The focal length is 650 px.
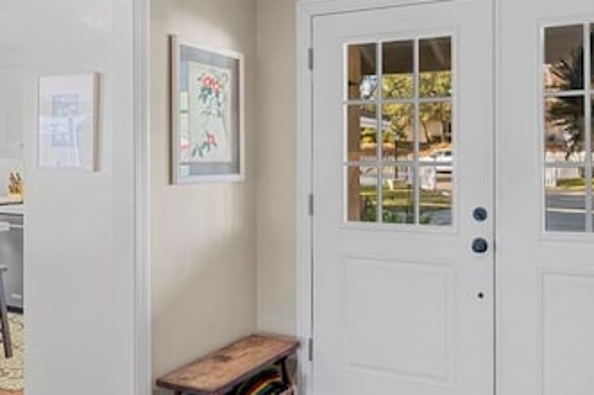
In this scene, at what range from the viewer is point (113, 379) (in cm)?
294

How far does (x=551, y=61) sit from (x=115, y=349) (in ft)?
7.60

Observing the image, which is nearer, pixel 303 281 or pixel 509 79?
pixel 509 79

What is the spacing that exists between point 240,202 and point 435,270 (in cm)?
109

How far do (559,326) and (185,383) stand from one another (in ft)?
5.49

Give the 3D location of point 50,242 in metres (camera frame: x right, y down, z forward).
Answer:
(-1.20, 0.22, 3.21)

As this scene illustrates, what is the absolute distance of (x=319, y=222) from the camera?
11.4 ft

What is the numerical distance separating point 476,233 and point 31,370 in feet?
7.52

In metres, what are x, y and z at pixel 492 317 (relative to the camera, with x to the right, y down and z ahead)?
(0.92, 0.56, 3.06)

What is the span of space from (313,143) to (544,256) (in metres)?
1.28

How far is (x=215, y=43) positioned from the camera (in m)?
3.29

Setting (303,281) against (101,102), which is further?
(303,281)

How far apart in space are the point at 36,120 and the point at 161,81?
0.75 metres

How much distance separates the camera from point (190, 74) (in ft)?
10.1

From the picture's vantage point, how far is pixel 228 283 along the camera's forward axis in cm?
344

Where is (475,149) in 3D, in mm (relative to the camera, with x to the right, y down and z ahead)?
(844, -231, 3059)

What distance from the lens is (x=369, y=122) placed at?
3326mm

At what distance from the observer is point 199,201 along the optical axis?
3.21 meters

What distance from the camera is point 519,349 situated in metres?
3.01

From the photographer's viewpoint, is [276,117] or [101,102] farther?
[276,117]

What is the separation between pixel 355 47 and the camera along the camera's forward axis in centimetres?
335
